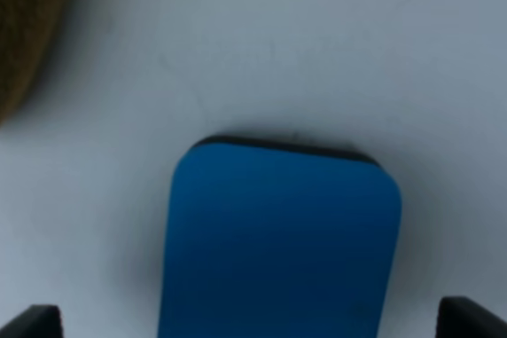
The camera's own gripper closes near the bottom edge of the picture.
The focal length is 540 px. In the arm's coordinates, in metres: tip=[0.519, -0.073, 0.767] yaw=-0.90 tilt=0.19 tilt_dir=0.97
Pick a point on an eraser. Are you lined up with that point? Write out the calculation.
Eraser: at (276, 271)
Spot straight below the gripper: (245, 289)
Gap right in the image ~ 0.007 m
Gap up in the image ~ 0.006 m
Image right, in the arm's axes = (cos(yaw), sin(yaw)) = (cos(-0.90), sin(-0.90)) = (0.622, -0.783)
Image up, in the arm's axes = (-sin(yaw), cos(yaw)) = (0.783, 0.622)
Move = gap right * image right + gap up * image up = 0.007 * (0.622, -0.783) + 0.006 * (0.783, 0.622) = (0.009, -0.002) m
Goal = tip + move = (0.519, -0.073) + (0.009, -0.002) = (0.528, -0.075) m
Length of the move = sqrt(0.009**2 + (-0.002)**2) = 0.009 m
Lined up (within 0.02 m)? 0.009 < 0.02, so yes
